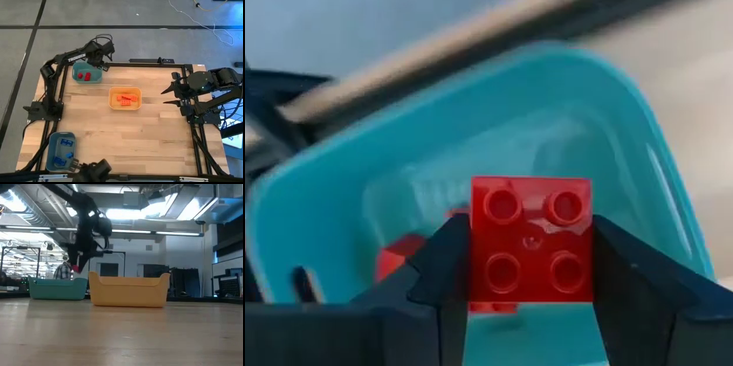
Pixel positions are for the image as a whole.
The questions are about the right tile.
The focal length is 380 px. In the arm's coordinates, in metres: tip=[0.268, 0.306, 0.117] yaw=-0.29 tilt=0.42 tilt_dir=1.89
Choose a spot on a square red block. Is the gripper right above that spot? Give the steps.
Square red block: at (532, 245)
Where the gripper would land: (528, 236)
Error right in the image ~ 0.005 m
Error up in the image ~ 0.000 m
Image right, in the arm's axes = (cos(yaw), sin(yaw)) = (cos(-0.29), sin(-0.29)) = (0.958, -0.286)
Image up, in the arm's axes = (-sin(yaw), cos(yaw)) = (0.286, 0.958)
Move = error right * image right + error up * image up = 0.005 * (0.958, -0.286) + 0.000 * (0.286, 0.958) = (0.005, -0.001) m
Target = tip + move = (0.268, 0.306) + (0.005, -0.001) = (0.273, 0.305) m
Distance to move = sqrt(0.005**2 + (-0.001)**2) = 0.005 m
Lined up (within 0.02 m)? 0.005 < 0.02, so yes
